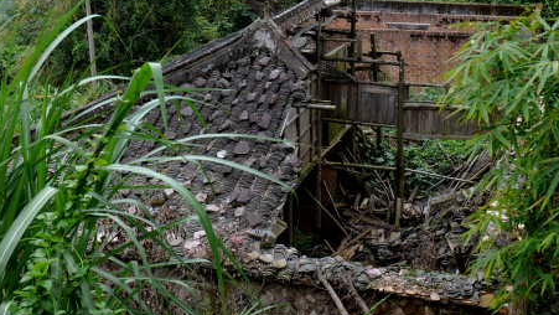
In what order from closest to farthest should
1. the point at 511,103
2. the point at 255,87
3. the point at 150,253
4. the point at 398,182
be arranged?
the point at 511,103
the point at 150,253
the point at 255,87
the point at 398,182

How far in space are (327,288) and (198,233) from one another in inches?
49.1

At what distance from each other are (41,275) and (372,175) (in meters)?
8.52

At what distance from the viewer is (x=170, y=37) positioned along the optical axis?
1414cm

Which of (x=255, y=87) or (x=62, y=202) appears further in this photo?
(x=255, y=87)

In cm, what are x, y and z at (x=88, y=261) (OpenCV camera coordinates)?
(-50, 27, 163)

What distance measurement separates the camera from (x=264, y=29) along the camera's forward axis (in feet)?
22.8

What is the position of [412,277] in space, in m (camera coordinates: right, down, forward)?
(1.03, 0.92, 4.68)

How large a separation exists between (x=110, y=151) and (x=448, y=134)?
260 inches

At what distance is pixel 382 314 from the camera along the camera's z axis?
4711mm

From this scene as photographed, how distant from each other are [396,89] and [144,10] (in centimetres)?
743

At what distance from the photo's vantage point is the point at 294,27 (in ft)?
27.3

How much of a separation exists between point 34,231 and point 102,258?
198 mm

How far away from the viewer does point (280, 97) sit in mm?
6455

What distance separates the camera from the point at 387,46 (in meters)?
14.5

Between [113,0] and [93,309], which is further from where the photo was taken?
[113,0]

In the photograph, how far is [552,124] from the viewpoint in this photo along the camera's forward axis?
2.45 meters

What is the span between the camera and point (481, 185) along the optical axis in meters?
2.89

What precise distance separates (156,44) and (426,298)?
10915 mm

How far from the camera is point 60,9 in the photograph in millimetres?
14019

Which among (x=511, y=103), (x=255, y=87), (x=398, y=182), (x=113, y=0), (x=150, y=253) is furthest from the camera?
(x=113, y=0)

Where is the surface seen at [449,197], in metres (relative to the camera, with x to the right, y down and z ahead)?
(2.35, 0.56, 8.32)

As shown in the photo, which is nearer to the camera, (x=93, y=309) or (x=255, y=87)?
(x=93, y=309)
